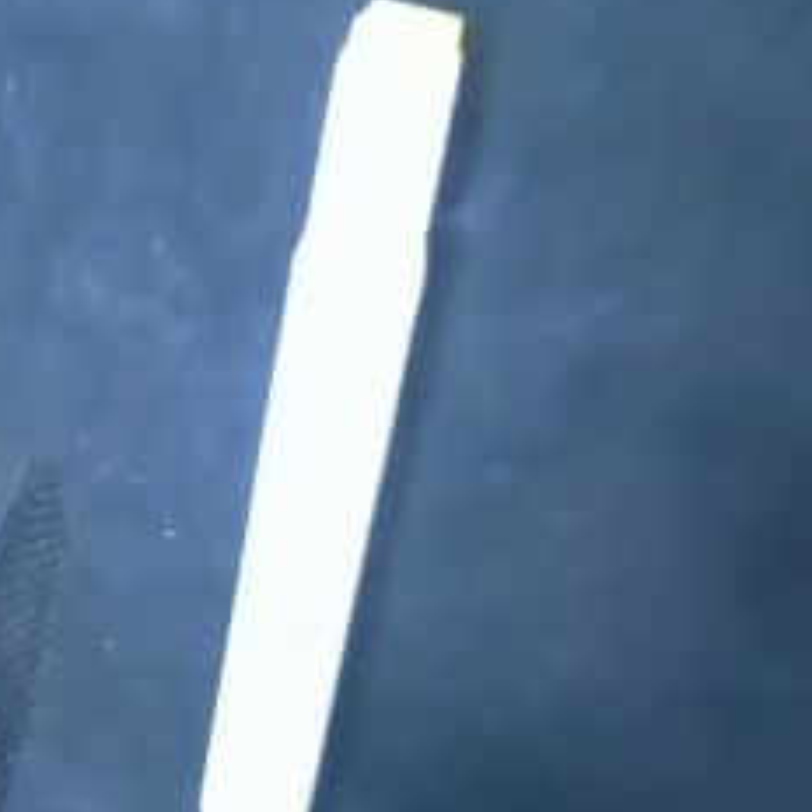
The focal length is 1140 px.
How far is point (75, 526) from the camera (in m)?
0.176
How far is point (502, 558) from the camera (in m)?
0.174
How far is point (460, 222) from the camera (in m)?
0.153
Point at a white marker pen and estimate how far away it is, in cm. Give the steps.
Location: (323, 481)
Edges: (257, 469), (378, 491)
Apparent span = √((378 − 257)² + (491 − 469)²) = 123 px
Actual span ≈ 1.8 cm
Depth = focal length × actual span ÷ apparent span = 1140 × 1.8 ÷ 123 = 16.7 cm
